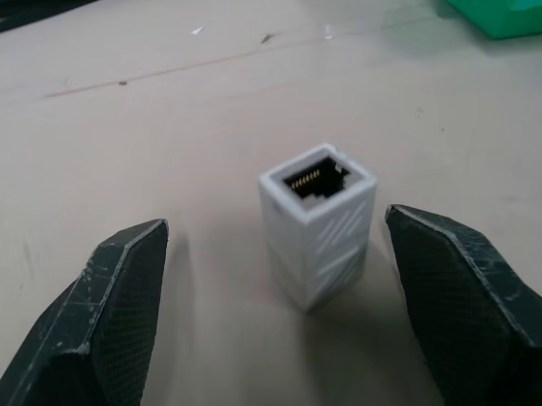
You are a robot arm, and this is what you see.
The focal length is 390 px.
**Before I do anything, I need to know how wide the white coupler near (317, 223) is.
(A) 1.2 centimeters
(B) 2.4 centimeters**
(B)

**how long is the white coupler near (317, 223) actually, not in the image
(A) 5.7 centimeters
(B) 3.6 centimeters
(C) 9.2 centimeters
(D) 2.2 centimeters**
(B)

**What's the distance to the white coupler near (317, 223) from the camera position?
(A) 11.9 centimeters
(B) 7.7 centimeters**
(B)

